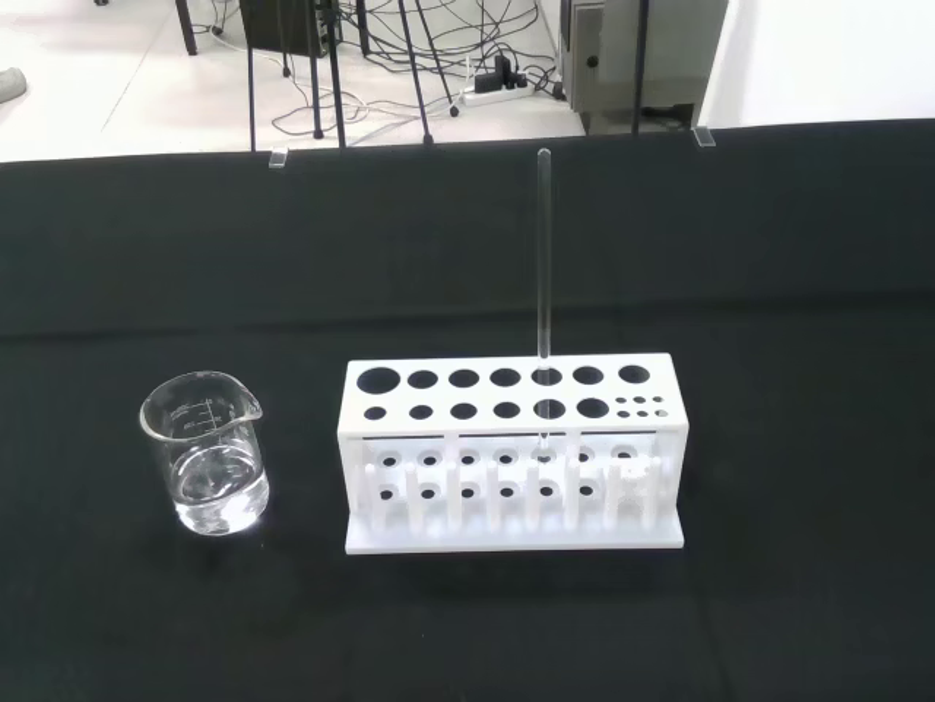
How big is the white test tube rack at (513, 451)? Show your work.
Physical size ≈ 22.6 cm
Opposite edges: (342, 457), (683, 450)
Apparent size = √((683 - 342)² + (457 - 450)²) = 341 px
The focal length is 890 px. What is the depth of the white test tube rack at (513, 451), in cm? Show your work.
Distance = focal length · physical size / apparent size = 890 · 22.6 / 341 = 59.0 cm
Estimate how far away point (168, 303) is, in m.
0.838
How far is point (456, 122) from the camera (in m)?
2.817
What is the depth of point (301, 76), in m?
3.046
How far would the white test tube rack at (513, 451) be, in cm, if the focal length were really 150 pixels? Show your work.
Distance = focal length · physical size / apparent size = 150 · 22.6 / 341 = 9.9 cm
